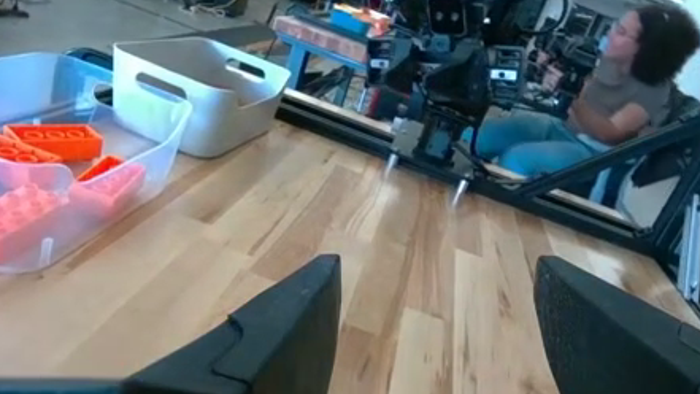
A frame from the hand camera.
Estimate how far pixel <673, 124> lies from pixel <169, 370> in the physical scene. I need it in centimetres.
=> roughly 77.2 centimetres
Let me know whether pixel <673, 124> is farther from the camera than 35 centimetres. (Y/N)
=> Y
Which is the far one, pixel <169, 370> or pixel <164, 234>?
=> pixel <164, 234>
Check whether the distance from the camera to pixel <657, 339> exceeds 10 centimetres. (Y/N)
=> N
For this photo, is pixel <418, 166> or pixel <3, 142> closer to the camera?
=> pixel <3, 142>
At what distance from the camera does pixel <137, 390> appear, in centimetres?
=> roughly 3.8 centimetres
